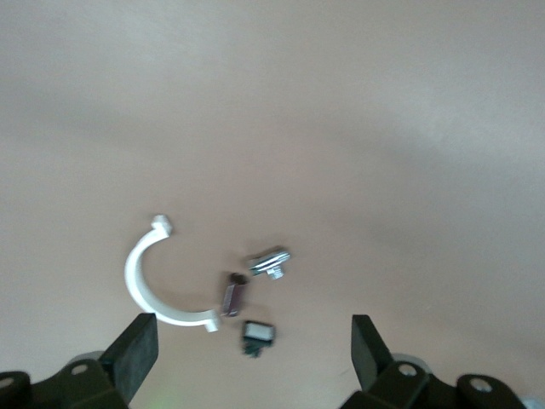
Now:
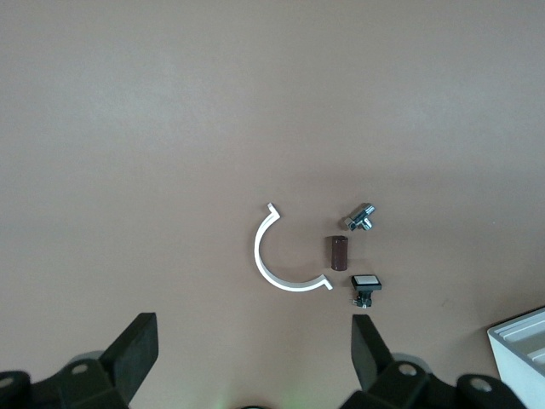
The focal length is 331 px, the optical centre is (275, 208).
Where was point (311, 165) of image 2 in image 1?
[224, 184]
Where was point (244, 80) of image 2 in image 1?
[157, 46]
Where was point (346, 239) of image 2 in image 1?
[246, 281]
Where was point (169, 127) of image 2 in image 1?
[41, 80]
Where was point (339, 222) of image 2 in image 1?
[243, 260]
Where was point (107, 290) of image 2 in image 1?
out of view
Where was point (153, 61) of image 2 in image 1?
out of view
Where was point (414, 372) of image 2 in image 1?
on the gripper
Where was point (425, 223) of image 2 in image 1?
[348, 288]
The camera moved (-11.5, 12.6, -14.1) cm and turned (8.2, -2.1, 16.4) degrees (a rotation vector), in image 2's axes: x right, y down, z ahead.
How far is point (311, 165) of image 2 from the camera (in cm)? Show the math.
Same point in image 1: (224, 184)
Lens distortion: small
Without the rotation = (224, 184) rotated by (-8.2, 2.1, -16.4) degrees = (238, 244)
Disparity in y = 244 - 165 = 79 px
Pixels from centre = 244 - 208 = 36 px
Depth = (focal length × move down - pixels from centre × move ahead) / disparity = (331 × 12.6 - 36 × (-14.1)) / 79 = (4170.6 - (-507.6)) / 79 = 4678.2 / 79 = 59.2 cm
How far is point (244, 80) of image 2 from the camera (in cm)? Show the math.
Same point in image 1: (157, 46)
Lens distortion: small
Without the rotation = (157, 46) rotated by (-8.2, 2.1, -16.4) degrees = (144, 137)
Disparity in x = 144 - 244 = -100 px
Pixels from centre = 144 - 275 = -131 px
Depth = (focal length × move right - pixels from centre × move ahead) / disparity = (331 × (-11.5) - (-131) × (-14.1)) / (-100) = (-3806.5 - 1847.1) / (-100) = -5653.6 / (-100) = 56.5 cm
